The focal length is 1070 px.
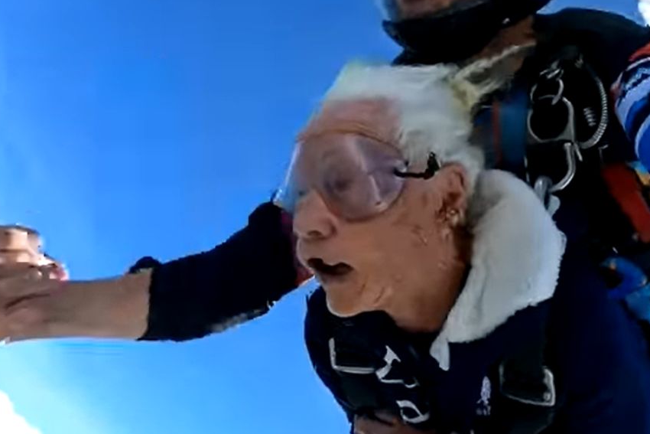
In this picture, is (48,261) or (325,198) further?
(48,261)

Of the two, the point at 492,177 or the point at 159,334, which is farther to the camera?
the point at 159,334

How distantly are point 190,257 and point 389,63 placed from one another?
313 millimetres

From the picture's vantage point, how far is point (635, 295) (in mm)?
1018

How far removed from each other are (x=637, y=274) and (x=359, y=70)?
1.09 ft

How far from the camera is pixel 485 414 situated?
984 millimetres

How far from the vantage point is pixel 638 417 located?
1.00 meters

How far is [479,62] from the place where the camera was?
1029 mm

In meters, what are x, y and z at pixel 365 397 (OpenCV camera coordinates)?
(0.04, 0.18, 1.05)

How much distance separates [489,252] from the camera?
2.98ft

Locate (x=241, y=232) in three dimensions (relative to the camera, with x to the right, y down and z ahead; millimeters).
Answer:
(-92, 17, 1187)

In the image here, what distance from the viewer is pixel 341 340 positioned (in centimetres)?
102

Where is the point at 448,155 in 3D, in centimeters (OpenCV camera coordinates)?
(11, -5, 95)

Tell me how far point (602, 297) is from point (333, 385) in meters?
0.29

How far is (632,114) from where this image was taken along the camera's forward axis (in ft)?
2.20

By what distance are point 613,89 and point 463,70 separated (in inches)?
8.2

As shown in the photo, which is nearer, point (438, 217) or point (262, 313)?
point (438, 217)

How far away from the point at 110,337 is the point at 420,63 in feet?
1.46

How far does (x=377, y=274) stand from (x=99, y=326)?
0.36 m

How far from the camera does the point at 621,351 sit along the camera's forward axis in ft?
3.19

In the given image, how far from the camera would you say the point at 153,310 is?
45.3 inches
